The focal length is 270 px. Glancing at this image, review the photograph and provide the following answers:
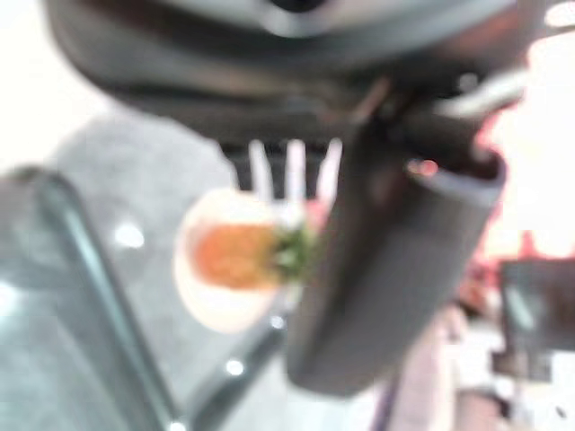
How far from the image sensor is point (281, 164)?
0.123 meters

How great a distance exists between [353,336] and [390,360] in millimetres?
14

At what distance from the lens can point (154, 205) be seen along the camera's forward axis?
275 mm

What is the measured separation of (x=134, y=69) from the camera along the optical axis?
46 mm

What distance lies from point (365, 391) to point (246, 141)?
0.092 metres

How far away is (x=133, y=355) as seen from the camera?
24.1 centimetres

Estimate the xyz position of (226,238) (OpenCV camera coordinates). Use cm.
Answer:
(-8.4, 1.5, 30.7)

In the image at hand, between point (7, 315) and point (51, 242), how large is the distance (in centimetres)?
5.6

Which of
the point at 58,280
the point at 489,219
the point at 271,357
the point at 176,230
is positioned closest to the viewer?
the point at 489,219

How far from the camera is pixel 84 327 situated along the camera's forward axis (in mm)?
216

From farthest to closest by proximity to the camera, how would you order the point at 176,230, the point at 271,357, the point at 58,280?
the point at 271,357
the point at 176,230
the point at 58,280

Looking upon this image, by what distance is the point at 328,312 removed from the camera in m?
0.075

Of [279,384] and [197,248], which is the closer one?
[197,248]

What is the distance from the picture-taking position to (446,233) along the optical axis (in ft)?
0.168

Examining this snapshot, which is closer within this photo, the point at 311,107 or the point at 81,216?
the point at 311,107

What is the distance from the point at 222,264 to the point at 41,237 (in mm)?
148

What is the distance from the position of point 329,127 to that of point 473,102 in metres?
0.029

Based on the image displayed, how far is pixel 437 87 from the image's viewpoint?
0.161 feet

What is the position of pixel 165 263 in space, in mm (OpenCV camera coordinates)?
(-138, 39, 277)

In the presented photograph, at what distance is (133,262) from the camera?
0.835 feet

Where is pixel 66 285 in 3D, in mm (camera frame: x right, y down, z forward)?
(-182, 47, 210)

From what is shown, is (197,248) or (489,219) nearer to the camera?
(489,219)
